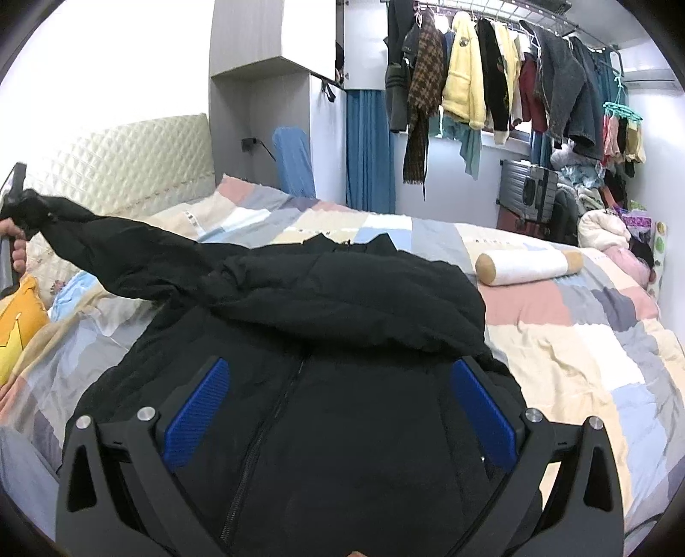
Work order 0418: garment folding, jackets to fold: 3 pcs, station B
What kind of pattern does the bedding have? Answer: The bedding has a patchwork-like pattern of pastel blocks.
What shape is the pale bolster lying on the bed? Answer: A long cylinder
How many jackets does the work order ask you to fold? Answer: The work order asks for 3 jackets to be folded.
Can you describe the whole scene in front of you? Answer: I'm looking at a bedroom where a big black jacket is spread over a bed, with one sleeve stretched out to the left toward another gripper held in someone's hand. Behind the bed there are clothes hanging from an overhead rack, a blue curtain and a pile of belongings. My own two gripper fingers, with blue pads, are at the bottom of the view.
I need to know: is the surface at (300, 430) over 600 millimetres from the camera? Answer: nope
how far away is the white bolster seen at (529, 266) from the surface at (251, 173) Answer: roughly 1641 millimetres
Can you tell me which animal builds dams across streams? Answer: The beaver
